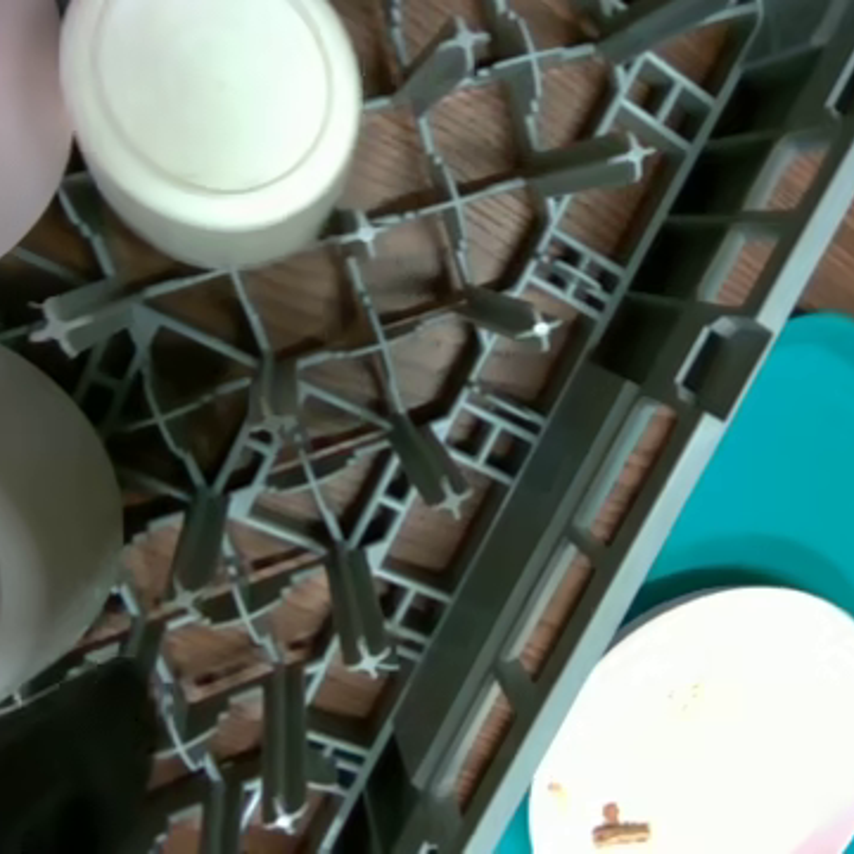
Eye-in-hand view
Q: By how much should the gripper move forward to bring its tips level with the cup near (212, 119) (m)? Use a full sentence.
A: Only counting the approach direction, the cup near (212, 119) is forward of the fingertip plane by 0.093 m.
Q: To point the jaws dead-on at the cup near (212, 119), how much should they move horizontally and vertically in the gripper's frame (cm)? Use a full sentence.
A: The alignment correction needed for the cup near (212, 119) in the end effector's frame is 6.0 cm to the left and 6.0 cm up.
